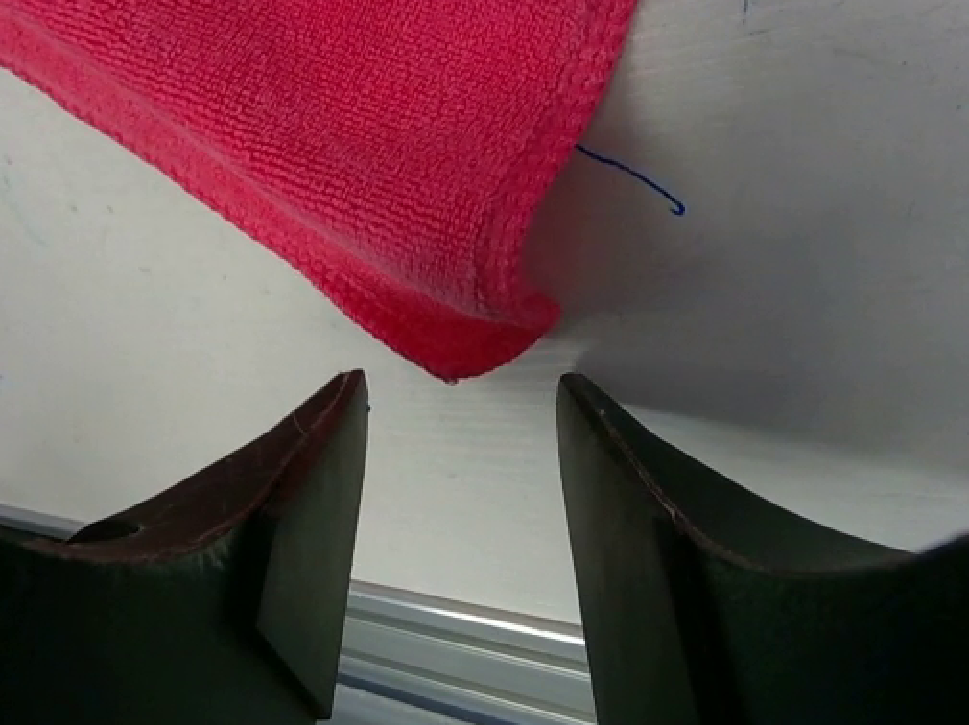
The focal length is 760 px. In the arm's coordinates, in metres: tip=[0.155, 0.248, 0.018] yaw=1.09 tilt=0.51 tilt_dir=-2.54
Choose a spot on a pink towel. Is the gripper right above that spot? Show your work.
Pink towel: pixel (352, 31)
Going straight down, the gripper lands at: (489, 352)
Gap right in the picture ~ -0.021 m
Gap up in the picture ~ 0.067 m
Picture right, in the arm's axes = (cos(yaw), sin(yaw)) = (cos(1.09), sin(1.09)) = (0.462, 0.887)
Picture up, in the arm's axes = (-sin(yaw), cos(yaw)) = (-0.887, 0.462)
Move = gap right * picture right + gap up * picture up = -0.021 * (0.462, 0.887) + 0.067 * (-0.887, 0.462) = (-0.069, 0.012) m
Target = tip + move = (0.155, 0.248) + (-0.069, 0.012) = (0.086, 0.260) m
Distance to move = sqrt((-0.069)**2 + 0.012**2) = 0.070 m
Lined up (within 0.02 m)? 0.070 >= 0.02, so no
